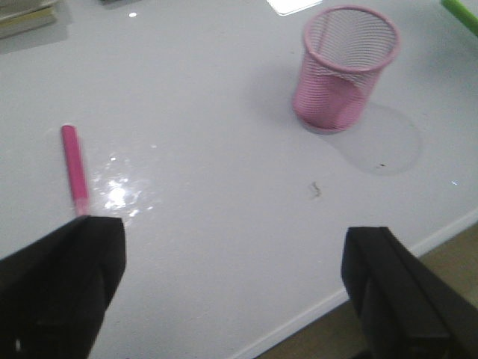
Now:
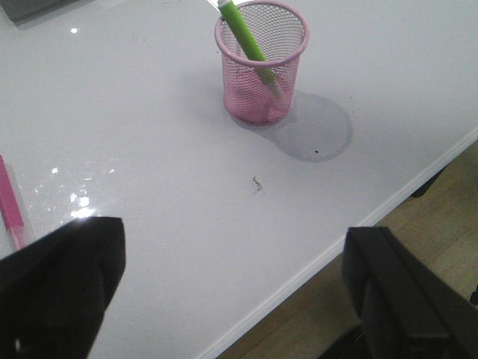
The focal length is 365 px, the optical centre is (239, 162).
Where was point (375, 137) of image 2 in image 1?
[446, 159]
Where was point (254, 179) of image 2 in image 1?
[314, 184]
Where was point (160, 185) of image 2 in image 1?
[221, 177]
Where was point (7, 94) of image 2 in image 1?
[84, 69]
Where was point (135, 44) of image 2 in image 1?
[209, 34]
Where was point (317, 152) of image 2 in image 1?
[382, 165]
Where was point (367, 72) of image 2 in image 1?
[444, 89]
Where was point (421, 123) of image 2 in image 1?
out of view
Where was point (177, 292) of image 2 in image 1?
[228, 284]
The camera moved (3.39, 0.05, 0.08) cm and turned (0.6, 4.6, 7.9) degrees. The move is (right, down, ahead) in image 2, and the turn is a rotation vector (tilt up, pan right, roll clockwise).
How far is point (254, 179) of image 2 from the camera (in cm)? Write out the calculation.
Match in image 1: (314, 184)
Lens distortion: small
Without the rotation = (314, 184) rotated by (-0.6, -4.6, -7.9) degrees = (287, 179)
Shift in x = 287 - 254 = 33 px
Pixels from centre = 287 - 239 = 48 px
Depth = (focal length * move right - pixels from centre * move ahead) / shift = (365 * 3.39 - 48 * 0.08) / 33 = (1237.35 - 3.84) / 33 = 1233.51 / 33 = 37.4 cm
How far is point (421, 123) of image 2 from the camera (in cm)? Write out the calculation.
Match in image 1: out of view, so can't triangulate
Depth by eye ~ 41.2 cm
